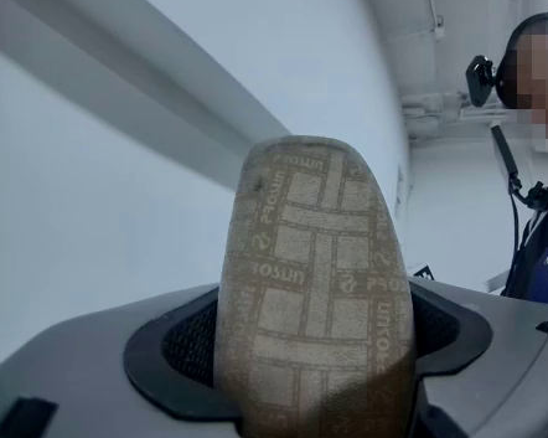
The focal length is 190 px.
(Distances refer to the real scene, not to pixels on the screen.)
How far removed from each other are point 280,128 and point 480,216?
2.76 metres

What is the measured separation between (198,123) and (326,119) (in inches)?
15.65

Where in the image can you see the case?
(313, 308)

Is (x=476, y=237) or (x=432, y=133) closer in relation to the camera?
(x=476, y=237)

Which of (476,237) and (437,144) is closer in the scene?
(476,237)

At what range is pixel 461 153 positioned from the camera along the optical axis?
1.73 m

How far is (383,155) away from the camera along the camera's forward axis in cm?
112.1

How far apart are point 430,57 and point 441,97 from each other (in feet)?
1.70

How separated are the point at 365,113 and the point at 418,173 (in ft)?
6.92

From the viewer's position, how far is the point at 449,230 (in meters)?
1.76

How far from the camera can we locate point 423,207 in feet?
6.69

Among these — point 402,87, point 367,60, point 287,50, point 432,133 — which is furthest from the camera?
point 432,133

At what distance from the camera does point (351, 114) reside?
68.7cm

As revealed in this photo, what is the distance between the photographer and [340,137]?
63.5 centimetres

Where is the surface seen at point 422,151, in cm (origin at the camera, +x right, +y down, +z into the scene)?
(221.5, -97.4, 215.0)

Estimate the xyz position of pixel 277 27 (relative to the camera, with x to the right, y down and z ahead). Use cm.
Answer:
(-1.7, -48.4, 34.0)

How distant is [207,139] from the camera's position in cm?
48.1

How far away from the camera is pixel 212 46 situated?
259 mm
